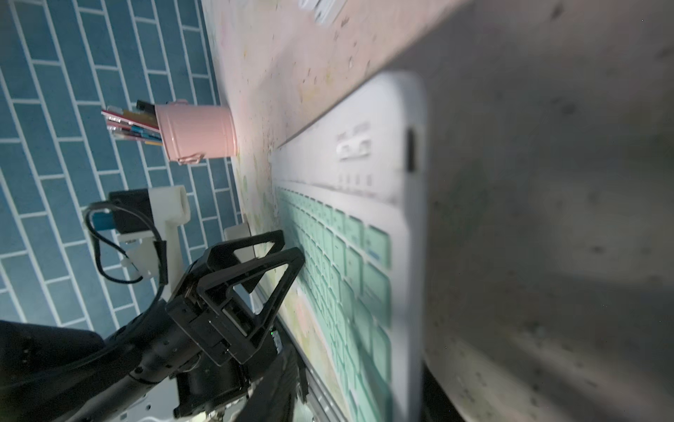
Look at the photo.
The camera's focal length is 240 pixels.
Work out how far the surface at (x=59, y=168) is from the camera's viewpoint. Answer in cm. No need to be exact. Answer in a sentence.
In this image, the depth of the surface at (x=59, y=168) is roughly 46 cm.
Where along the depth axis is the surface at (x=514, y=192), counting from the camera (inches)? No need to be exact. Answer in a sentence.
The surface at (x=514, y=192) lies at roughly 3 in from the camera.
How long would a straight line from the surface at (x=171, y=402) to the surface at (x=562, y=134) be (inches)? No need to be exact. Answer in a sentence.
Taking depth into account, the surface at (x=171, y=402) and the surface at (x=562, y=134) are 17 in apart.
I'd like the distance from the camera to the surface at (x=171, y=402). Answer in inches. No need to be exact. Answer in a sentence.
The distance from the camera to the surface at (x=171, y=402) is 12 in.
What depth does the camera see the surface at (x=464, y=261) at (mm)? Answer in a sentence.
Looking through the camera, the surface at (x=464, y=261) is about 95 mm away.
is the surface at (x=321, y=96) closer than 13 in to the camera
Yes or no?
yes
